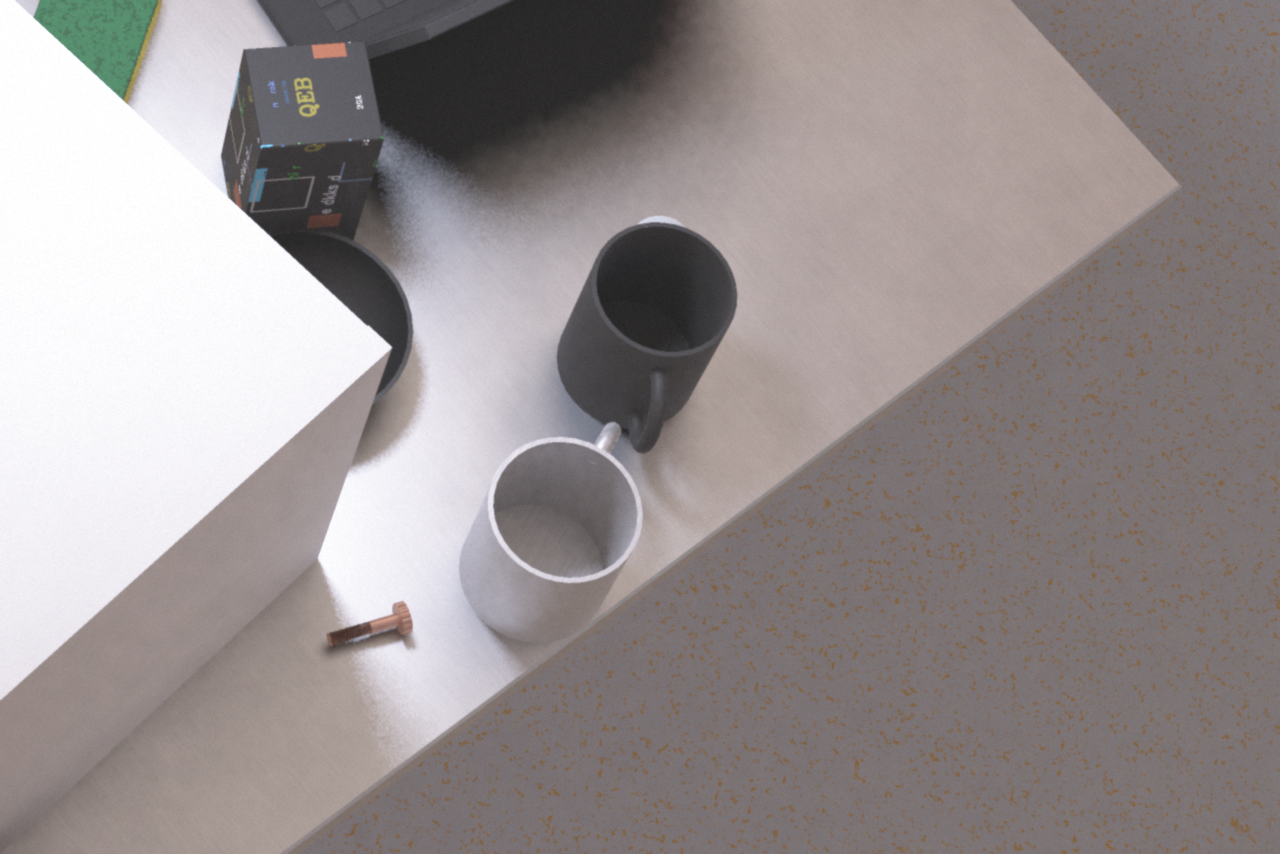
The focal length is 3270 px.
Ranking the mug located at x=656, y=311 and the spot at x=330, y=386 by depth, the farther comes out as the mug located at x=656, y=311.
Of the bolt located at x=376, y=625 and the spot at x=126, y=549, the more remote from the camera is the bolt located at x=376, y=625.
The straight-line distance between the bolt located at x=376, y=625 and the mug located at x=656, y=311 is twenty-eight centimetres.
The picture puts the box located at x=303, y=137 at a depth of one hundred eighty-nine centimetres.
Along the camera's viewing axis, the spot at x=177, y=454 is one hundred sixty-two centimetres out.
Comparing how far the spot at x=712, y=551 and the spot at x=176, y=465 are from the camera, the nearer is the spot at x=176, y=465.
